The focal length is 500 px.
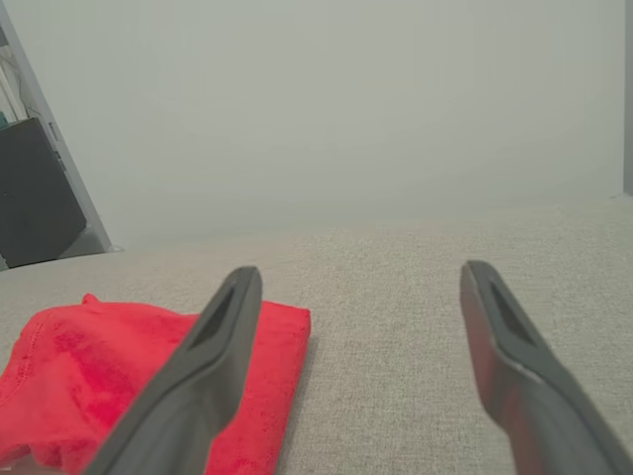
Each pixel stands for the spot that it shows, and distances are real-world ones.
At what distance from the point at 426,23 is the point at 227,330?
71.9cm

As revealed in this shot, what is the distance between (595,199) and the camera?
0.747 metres

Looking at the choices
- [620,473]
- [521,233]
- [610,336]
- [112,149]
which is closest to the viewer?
[620,473]

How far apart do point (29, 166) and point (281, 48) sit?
1425 mm

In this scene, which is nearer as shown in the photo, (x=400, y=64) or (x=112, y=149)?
(x=400, y=64)

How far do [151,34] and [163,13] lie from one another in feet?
0.138

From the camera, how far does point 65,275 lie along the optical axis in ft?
1.976

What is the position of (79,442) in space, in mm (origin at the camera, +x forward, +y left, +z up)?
(261, 120, -104)

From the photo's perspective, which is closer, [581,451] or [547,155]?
[581,451]

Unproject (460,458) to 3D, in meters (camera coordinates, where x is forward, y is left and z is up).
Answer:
(0.241, -0.071, -0.110)

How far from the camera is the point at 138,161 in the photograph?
3.113 ft

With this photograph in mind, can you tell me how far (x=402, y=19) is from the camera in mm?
712

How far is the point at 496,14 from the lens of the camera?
0.674 m

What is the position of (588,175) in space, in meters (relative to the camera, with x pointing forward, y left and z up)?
(0.739, -0.422, 0.095)

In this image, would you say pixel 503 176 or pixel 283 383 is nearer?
pixel 283 383

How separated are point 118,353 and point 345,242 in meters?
0.249

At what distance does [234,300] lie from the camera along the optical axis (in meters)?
0.096

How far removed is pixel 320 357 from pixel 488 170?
21.81 inches

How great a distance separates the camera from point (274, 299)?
1.361 ft

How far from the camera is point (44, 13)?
2.823 ft

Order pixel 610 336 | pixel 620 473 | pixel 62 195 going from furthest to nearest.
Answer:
pixel 62 195 → pixel 610 336 → pixel 620 473

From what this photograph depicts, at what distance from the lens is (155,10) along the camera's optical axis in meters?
0.805

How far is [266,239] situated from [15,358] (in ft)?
0.868
